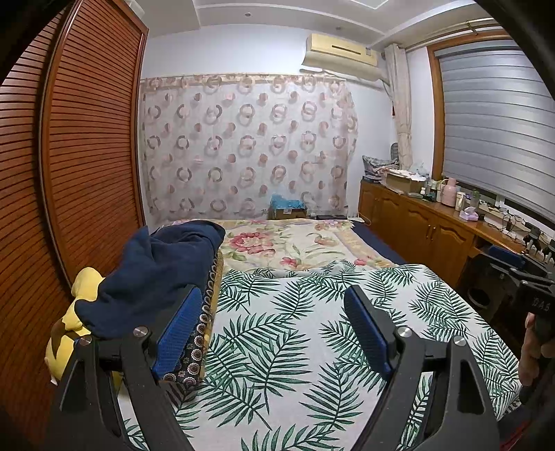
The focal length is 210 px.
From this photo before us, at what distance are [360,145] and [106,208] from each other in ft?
7.74

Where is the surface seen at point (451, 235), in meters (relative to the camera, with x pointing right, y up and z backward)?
(1.269, -0.013, -1.124)

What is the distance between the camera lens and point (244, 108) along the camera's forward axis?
5.949 ft

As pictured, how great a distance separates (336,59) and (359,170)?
1.26 m

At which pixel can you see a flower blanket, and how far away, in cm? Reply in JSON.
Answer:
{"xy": [284, 242], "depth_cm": 124.4}

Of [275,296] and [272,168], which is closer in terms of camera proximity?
[275,296]

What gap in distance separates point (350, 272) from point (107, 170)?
3.443 feet

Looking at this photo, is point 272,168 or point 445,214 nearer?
point 445,214

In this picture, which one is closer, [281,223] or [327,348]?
[327,348]

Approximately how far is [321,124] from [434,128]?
1193 millimetres

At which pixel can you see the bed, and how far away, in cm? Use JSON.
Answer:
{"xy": [378, 247], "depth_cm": 121.7}

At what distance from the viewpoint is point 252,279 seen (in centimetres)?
44.7

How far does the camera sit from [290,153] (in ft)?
6.70

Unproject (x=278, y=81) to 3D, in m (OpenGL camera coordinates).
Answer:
(0.064, 1.514, -1.742)

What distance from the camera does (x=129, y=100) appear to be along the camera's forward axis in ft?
2.67

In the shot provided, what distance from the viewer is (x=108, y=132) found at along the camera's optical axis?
2.281 ft

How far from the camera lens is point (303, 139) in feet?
6.58

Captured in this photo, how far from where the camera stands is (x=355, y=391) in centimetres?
20.8

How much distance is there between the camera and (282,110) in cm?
187.0
